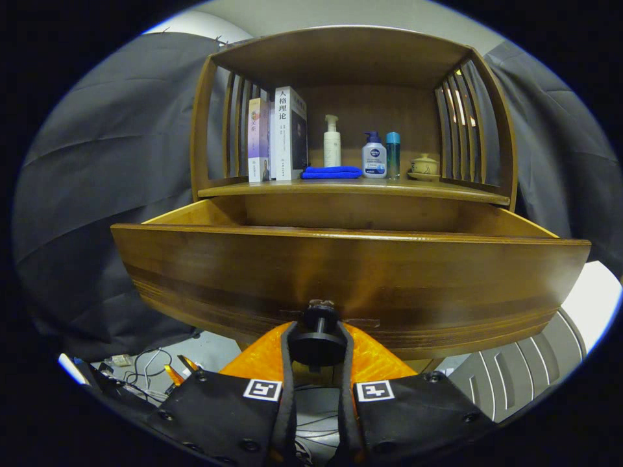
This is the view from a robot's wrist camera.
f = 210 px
1. Which object lies further away from the lens, the spot at pixel column 315, row 311 or the spot at pixel column 359, row 165?
a) the spot at pixel column 315, row 311 b) the spot at pixel column 359, row 165
b
2. Which object lies further away from the lens, the spot at pixel column 202, row 250 or the spot at pixel column 146, row 209?
a) the spot at pixel column 146, row 209 b) the spot at pixel column 202, row 250
a
3. Which object lies further away from the lens, the spot at pixel column 489, row 320 or the spot at pixel column 326, row 157?
a) the spot at pixel column 326, row 157 b) the spot at pixel column 489, row 320
a
4. What distance is there between the spot at pixel column 315, row 311 and the drawer at column 351, row 279?
a) 65 millimeters b) 37 millimeters c) 20 millimeters
b
